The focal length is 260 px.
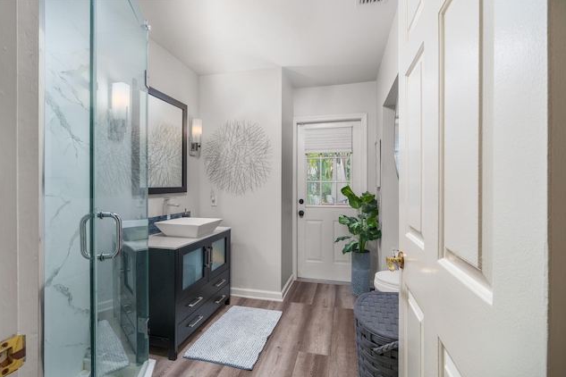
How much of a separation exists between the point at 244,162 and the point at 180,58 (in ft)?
4.03

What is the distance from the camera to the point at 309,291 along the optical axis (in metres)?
3.03

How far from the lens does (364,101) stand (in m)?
3.19

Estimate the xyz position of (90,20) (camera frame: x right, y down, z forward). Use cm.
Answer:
(-76, -67, 103)

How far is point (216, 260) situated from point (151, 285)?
2.29ft

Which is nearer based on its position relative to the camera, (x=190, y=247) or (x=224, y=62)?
(x=190, y=247)

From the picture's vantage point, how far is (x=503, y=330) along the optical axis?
37cm

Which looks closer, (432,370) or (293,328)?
(432,370)

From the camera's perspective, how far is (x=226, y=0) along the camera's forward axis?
5.94 ft

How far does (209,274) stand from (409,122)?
2039 millimetres

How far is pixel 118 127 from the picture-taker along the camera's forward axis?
130 cm

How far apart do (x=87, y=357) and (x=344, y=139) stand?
9.91 ft

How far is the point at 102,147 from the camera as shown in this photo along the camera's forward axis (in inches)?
44.0

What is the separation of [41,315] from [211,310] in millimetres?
1634

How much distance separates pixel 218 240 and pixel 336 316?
133cm

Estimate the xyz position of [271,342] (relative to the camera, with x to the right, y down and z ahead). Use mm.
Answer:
(-91, 1192, 2011)

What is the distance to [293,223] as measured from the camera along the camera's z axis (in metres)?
3.39

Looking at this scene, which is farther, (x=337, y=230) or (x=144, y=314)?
(x=337, y=230)

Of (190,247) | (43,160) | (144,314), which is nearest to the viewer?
(43,160)

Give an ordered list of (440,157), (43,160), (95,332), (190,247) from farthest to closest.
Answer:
(190,247) > (95,332) > (43,160) > (440,157)

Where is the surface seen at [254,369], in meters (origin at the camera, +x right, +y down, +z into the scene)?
(-0.19, 1.19, 1.71)

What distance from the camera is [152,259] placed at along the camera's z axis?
190 centimetres

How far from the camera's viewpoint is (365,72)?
294cm
